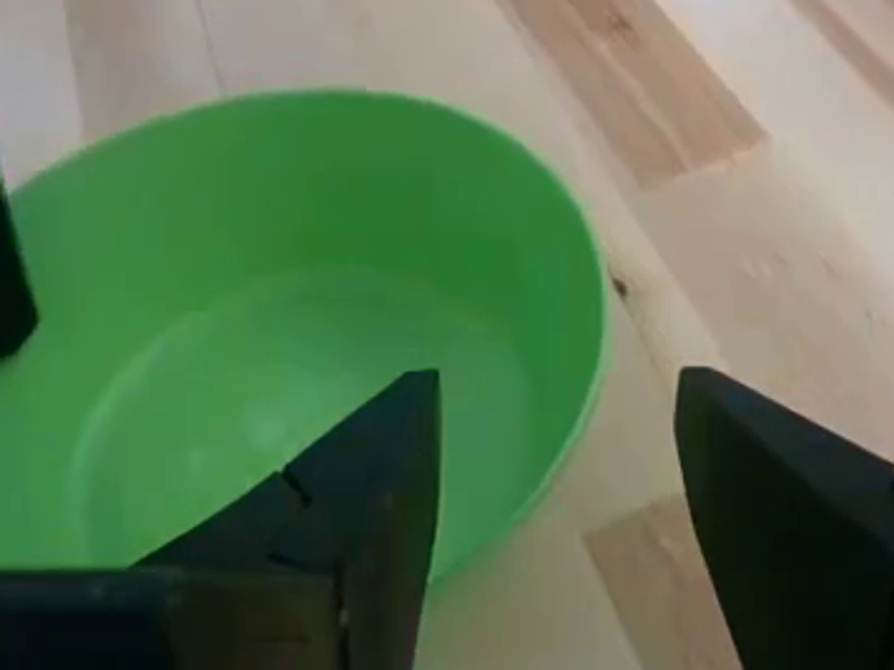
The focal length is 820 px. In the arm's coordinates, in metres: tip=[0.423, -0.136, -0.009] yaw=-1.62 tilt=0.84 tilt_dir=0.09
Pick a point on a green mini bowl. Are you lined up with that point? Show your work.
Green mini bowl: at (295, 247)
Where the gripper would land if lowered straight down: (591, 510)
Gap right in the image ~ -0.064 m
Gap up in the image ~ 0.058 m
Image right, in the arm's axes = (cos(yaw), sin(yaw)) = (cos(-1.62), sin(-1.62)) = (-0.049, -0.999)
Image up, in the arm's axes = (-sin(yaw), cos(yaw)) = (0.999, -0.049)
Move = gap right * image right + gap up * image up = -0.064 * (-0.049, -0.999) + 0.058 * (0.999, -0.049) = (0.061, 0.061) m
New position = tip + move = (0.423, -0.136) + (0.061, 0.061) = (0.484, -0.075) m
Length of the move = sqrt(0.061**2 + 0.061**2) = 0.086 m
Lined up (within 0.02 m)? 0.086 >= 0.02, so no
